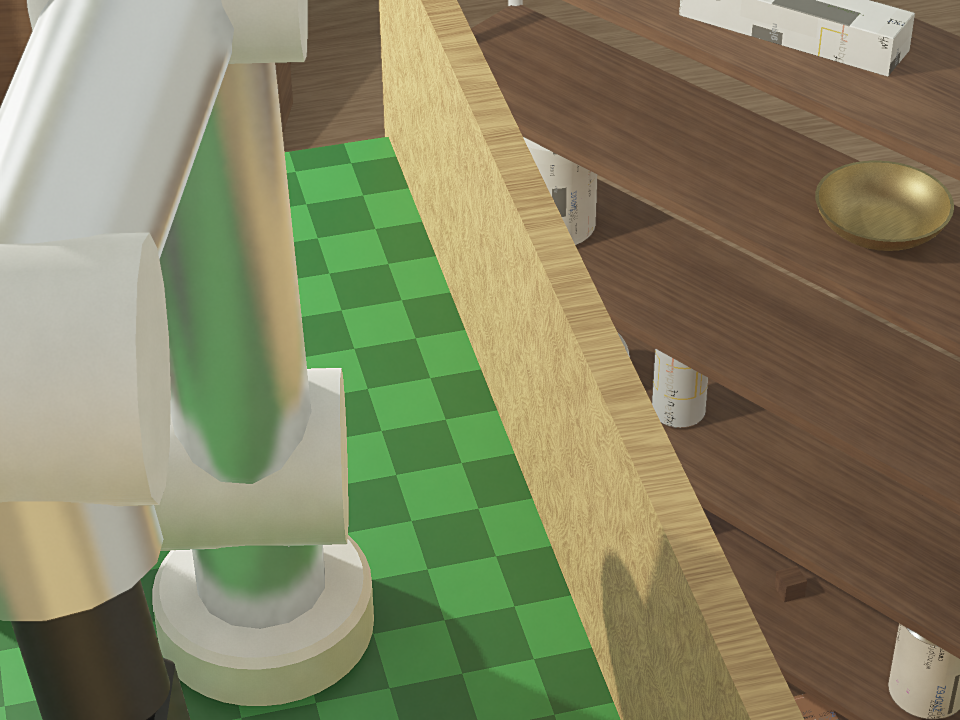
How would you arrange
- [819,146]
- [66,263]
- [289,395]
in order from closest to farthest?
[66,263] < [289,395] < [819,146]

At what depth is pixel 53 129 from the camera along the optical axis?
0.67 meters

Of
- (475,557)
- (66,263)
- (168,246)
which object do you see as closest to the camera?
(66,263)

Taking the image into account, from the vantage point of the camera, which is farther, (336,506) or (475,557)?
(475,557)

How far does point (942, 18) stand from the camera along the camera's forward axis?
10.889ft

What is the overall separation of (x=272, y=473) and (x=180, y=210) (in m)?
0.19

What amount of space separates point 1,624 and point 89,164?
488mm

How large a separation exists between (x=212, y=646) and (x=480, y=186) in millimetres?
294

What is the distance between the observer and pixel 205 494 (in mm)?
970

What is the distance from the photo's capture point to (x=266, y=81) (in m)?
0.79

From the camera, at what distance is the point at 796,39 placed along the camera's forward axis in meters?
1.73

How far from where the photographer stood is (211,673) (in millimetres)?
1033

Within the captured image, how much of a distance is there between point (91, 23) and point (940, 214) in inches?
48.36

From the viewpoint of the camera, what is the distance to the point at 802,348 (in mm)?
1946

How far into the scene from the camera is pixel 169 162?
684 mm

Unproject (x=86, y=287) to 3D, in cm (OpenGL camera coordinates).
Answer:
(-11.5, 2.1, -62.0)

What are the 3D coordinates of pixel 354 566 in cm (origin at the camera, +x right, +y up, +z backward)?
(-6.3, -10.4, -107.1)

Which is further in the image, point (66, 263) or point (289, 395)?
point (289, 395)

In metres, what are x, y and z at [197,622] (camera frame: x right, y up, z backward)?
(-0.139, -0.129, -1.042)

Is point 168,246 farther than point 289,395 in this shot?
No

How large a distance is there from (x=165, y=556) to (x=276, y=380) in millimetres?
241

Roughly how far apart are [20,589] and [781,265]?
1.22 metres

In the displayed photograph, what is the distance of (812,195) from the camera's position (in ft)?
6.08
